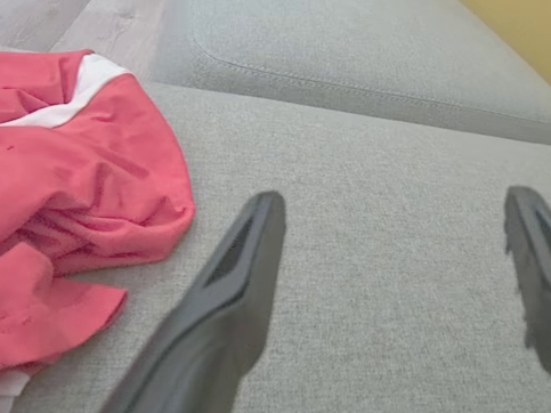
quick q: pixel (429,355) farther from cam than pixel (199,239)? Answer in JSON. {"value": false}
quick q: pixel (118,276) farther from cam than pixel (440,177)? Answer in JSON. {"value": false}
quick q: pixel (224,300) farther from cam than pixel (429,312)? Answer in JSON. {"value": false}
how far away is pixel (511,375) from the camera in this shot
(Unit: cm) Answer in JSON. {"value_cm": 25.0}
